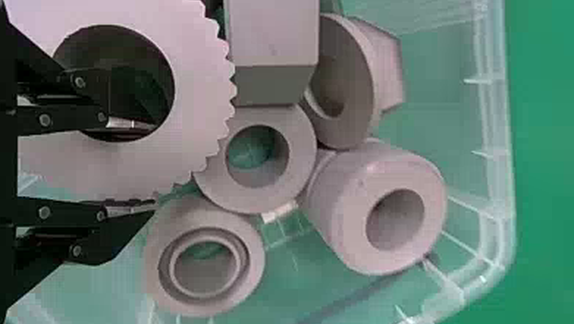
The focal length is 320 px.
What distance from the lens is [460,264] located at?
0.24 metres

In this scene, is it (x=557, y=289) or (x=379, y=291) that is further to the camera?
(x=557, y=289)

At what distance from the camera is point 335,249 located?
229mm

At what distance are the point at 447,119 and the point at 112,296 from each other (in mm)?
254

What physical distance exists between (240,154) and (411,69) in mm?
160

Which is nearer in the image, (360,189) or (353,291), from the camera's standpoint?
(360,189)

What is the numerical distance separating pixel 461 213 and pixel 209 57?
0.697 ft

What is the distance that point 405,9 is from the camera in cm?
21.3

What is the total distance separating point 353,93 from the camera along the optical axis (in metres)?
0.22

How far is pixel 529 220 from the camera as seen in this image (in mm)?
434

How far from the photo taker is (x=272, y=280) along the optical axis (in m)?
0.30

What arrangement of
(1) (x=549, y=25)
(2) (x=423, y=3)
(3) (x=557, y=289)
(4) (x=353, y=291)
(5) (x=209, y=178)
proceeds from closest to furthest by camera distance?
(2) (x=423, y=3)
(5) (x=209, y=178)
(4) (x=353, y=291)
(1) (x=549, y=25)
(3) (x=557, y=289)

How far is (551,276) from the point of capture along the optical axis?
1.570ft

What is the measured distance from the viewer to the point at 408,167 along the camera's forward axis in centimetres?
22.0

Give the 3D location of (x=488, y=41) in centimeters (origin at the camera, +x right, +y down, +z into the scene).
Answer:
(10.9, -6.5, 17.2)

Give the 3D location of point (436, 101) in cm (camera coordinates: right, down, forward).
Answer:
(10.4, -4.2, 22.0)

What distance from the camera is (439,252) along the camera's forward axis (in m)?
0.26

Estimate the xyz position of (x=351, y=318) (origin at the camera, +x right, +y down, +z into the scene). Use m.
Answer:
(0.048, 0.117, 0.234)

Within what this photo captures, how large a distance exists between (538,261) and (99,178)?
571mm

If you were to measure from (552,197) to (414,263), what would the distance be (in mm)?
317

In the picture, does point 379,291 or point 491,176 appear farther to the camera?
point 379,291

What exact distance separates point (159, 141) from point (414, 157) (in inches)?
6.54

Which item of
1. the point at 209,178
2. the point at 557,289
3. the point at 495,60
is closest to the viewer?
the point at 495,60
